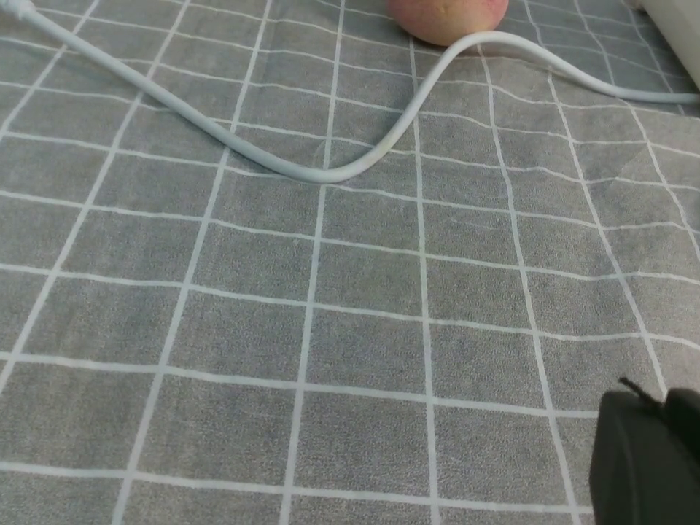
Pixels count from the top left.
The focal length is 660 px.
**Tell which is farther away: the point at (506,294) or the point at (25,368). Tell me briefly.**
Farther: the point at (506,294)

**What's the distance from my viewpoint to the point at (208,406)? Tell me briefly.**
Roughly 8.3 inches.

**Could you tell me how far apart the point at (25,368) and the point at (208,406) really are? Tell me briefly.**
2.2 inches or so.

